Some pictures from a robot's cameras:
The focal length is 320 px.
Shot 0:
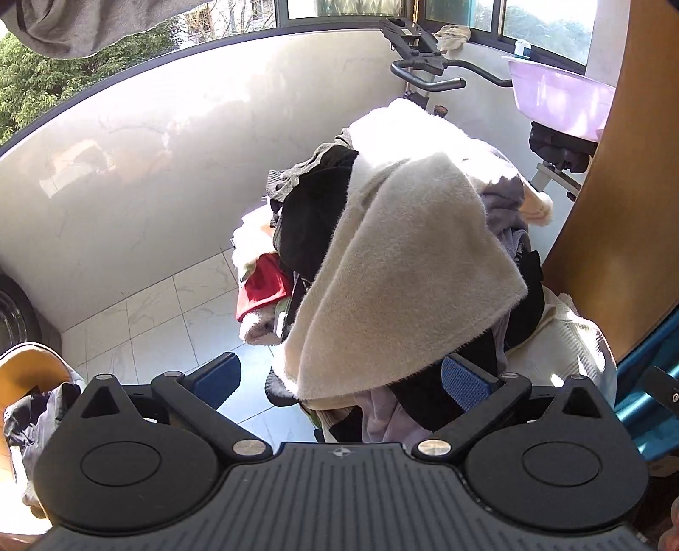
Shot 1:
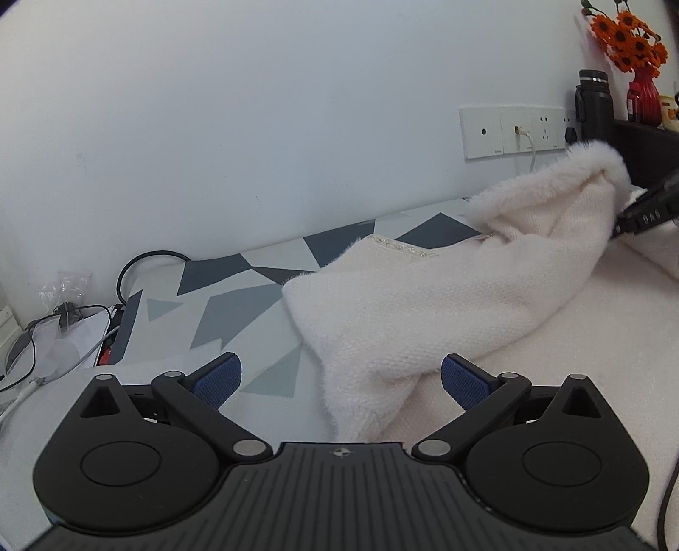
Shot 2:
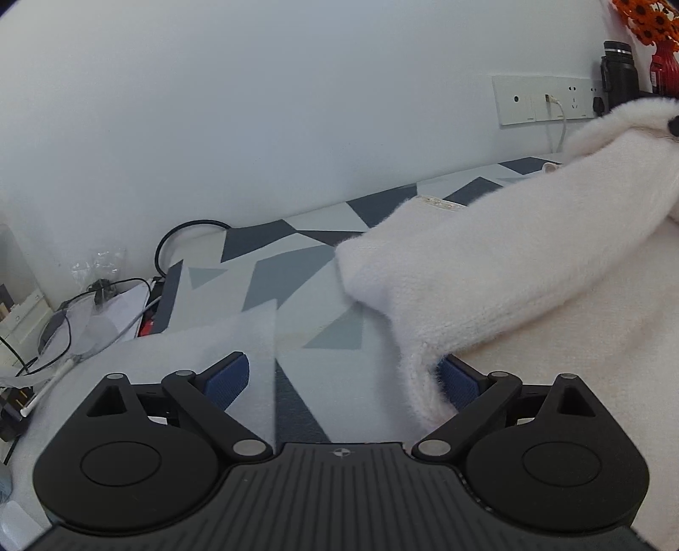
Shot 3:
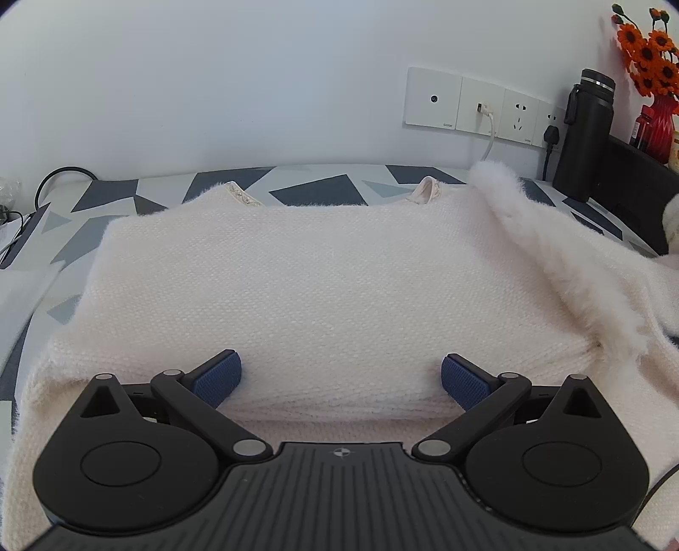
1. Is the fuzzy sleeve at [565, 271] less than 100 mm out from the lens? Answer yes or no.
no
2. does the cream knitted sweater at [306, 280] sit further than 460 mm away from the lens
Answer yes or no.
no
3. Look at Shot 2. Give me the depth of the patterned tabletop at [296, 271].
~319 mm
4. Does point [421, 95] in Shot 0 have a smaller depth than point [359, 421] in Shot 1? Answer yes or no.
no
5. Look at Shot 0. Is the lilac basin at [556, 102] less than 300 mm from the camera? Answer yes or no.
no
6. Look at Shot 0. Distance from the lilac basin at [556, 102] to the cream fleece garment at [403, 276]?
~661 mm
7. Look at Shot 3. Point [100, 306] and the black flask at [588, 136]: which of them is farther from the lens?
the black flask at [588, 136]
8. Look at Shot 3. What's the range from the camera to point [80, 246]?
~243 mm
